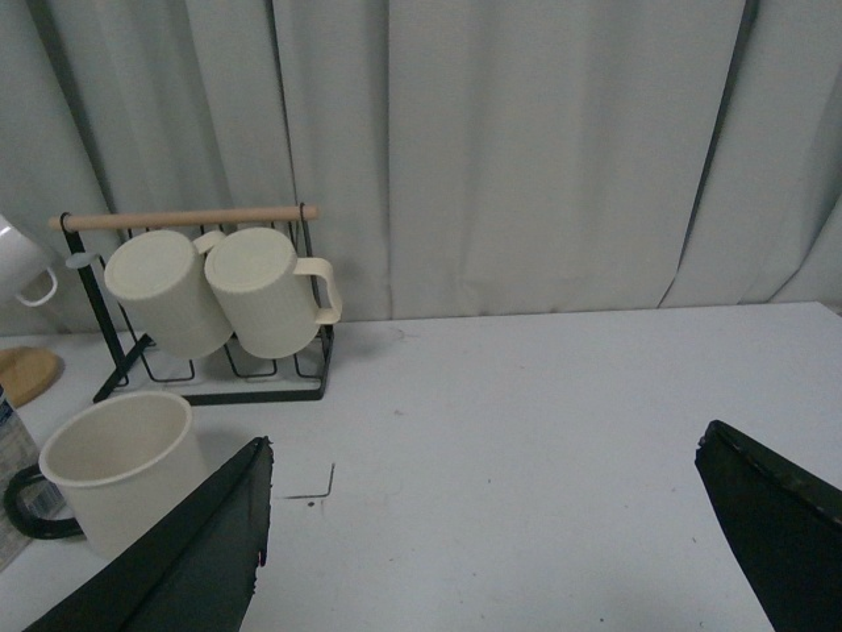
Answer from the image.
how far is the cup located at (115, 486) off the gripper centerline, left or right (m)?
About 0.203 meters left, I think.
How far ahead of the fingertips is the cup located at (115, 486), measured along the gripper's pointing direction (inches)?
6.2 inches more.
